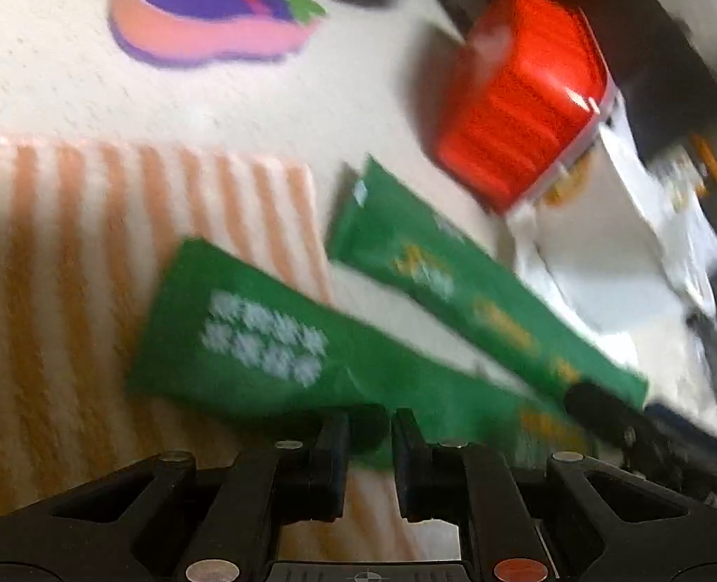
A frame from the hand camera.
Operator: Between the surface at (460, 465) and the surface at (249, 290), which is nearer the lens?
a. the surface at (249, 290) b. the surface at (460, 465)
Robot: b.
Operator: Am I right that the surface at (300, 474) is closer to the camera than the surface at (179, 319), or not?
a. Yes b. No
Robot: a.
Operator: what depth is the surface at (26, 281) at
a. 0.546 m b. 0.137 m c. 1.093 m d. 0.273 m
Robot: b.
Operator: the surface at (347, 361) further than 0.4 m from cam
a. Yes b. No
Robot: b.
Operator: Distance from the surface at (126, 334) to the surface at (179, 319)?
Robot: 0.018 m.
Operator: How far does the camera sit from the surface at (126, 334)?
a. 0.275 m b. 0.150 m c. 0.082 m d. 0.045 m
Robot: b.
